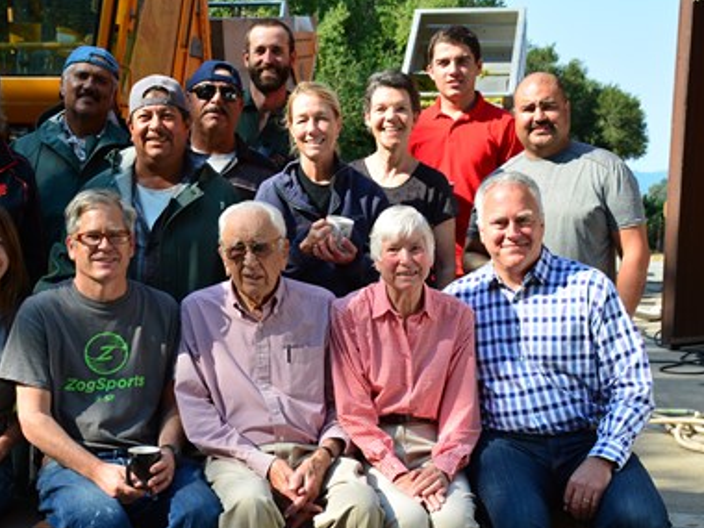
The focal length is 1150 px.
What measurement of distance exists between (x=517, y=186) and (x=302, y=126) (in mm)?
878

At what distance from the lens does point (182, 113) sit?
4321mm

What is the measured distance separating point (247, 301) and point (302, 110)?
0.85 metres

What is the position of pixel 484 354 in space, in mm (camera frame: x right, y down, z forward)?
(458, 315, 3975)

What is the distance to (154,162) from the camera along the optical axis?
14.1ft

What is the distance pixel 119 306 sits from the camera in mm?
3849

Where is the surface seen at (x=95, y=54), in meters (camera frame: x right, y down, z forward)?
(-1.08, -0.88, 4.81)

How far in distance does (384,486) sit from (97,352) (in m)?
1.05

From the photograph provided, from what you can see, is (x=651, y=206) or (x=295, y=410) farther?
(x=651, y=206)

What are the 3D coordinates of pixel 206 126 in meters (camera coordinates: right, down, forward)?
(-0.60, -0.56, 4.73)

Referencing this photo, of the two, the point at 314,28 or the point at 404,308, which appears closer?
the point at 404,308

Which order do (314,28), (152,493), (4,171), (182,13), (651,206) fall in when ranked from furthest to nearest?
(651,206) → (314,28) → (182,13) → (4,171) → (152,493)

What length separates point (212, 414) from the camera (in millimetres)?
3774

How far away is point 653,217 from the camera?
36.6 metres

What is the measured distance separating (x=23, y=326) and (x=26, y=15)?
468 centimetres

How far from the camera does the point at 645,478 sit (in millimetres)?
3748

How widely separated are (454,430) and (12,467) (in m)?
1.53

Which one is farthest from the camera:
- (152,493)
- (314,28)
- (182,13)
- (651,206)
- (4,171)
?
(651,206)

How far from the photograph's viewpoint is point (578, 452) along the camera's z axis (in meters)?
3.85

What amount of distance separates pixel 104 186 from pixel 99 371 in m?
0.82

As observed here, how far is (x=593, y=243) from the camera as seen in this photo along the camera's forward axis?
4756 millimetres

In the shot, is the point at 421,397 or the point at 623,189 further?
the point at 623,189

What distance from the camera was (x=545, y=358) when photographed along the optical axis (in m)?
3.90
